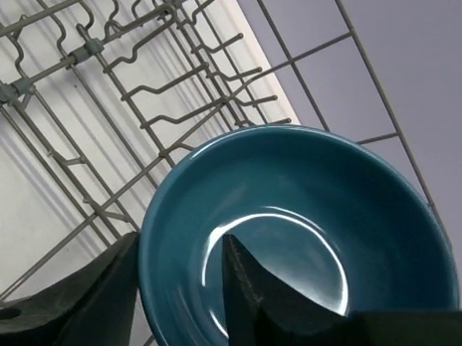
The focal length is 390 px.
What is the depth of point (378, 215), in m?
0.170
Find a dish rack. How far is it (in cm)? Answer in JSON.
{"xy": [43, 83], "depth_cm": 31.0}
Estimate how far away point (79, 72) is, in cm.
32.9
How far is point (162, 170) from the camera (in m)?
0.365
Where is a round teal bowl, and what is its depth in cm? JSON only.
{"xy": [327, 216], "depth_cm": 18.3}
